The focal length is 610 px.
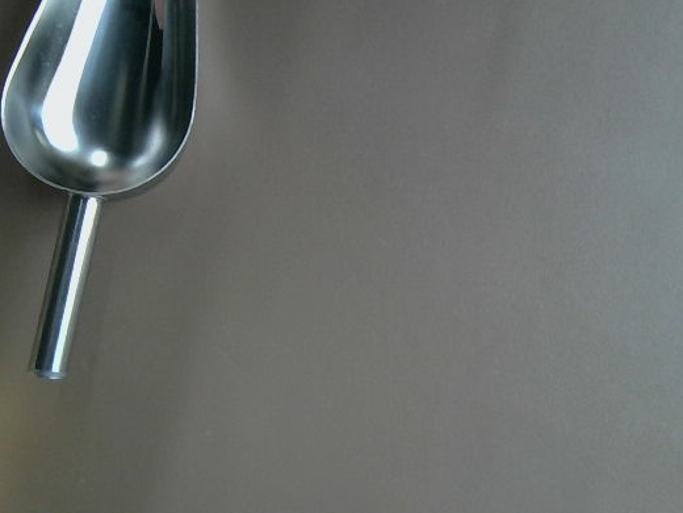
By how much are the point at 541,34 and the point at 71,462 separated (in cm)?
38.3

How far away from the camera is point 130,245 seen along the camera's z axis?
0.360 meters

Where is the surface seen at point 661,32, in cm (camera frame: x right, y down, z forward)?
(19.2, -13.4, 37.3)

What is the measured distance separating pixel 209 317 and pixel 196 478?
0.100 metres

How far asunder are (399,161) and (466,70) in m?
0.066

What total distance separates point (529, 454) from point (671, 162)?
0.200 m

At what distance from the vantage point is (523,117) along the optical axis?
37.0 centimetres

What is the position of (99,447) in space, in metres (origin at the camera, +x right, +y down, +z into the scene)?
(-0.148, 0.117, 0.364)

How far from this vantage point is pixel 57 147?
325 millimetres

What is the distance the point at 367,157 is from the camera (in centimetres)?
36.6

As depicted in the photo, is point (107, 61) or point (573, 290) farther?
point (573, 290)

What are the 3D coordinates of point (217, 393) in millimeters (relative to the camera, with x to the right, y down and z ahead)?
(-76, 84, 367)

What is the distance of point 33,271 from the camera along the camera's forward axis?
35.7cm

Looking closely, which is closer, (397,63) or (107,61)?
(107,61)

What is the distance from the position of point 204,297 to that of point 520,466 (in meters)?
0.224

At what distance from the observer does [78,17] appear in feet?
1.089

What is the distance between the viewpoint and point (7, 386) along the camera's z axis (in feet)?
1.177

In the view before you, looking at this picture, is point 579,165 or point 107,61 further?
point 579,165

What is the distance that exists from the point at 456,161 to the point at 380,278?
0.275 ft

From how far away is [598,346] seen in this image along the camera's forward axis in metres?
0.380

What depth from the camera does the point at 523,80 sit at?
0.369 m
